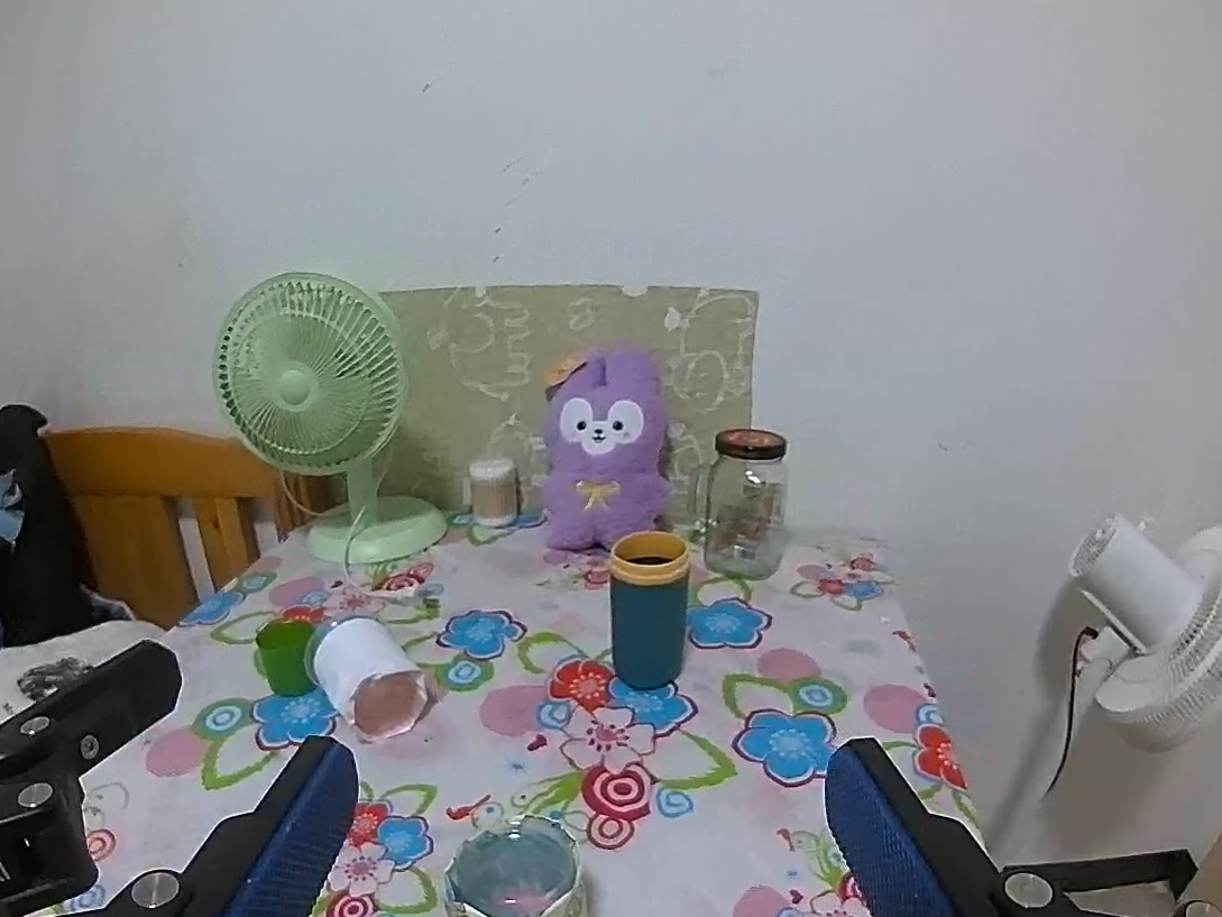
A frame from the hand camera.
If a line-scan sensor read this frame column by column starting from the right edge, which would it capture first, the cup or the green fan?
the cup
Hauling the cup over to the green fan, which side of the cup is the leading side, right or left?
left
